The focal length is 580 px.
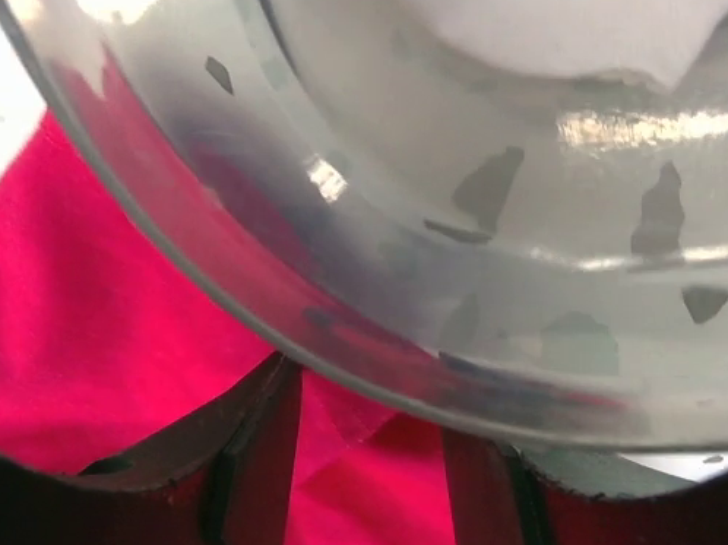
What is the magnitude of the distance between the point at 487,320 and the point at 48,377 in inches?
5.60

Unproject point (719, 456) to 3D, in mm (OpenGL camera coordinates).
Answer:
(101, -52, -159)

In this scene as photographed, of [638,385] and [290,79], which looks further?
[638,385]

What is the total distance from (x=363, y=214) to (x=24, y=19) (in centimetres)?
8.6

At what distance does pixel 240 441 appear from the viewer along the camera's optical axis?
8.4 cm

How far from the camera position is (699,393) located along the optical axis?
0.492 ft

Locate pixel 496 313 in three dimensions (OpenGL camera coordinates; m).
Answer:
(0.035, -0.011, -0.150)

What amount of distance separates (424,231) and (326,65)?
0.046m

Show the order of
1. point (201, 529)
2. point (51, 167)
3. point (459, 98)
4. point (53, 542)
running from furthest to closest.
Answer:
point (51, 167) > point (459, 98) > point (201, 529) > point (53, 542)

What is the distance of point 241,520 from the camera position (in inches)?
3.20

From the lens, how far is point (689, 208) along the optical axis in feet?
0.425

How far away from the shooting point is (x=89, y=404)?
190 millimetres

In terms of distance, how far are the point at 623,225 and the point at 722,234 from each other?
0.073 ft

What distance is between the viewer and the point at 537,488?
6.2 centimetres

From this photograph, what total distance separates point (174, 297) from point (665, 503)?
0.148m

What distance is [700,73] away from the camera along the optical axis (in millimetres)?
116

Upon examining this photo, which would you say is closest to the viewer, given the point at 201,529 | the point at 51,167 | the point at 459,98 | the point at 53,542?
the point at 53,542

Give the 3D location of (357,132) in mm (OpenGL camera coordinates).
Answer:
(-1, 32, -134)

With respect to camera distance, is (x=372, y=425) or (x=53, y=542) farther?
(x=372, y=425)

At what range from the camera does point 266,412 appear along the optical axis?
99 mm

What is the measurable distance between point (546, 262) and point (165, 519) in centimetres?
11.3

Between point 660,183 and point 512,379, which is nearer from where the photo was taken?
point 660,183

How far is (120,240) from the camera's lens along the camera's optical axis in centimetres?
15.9
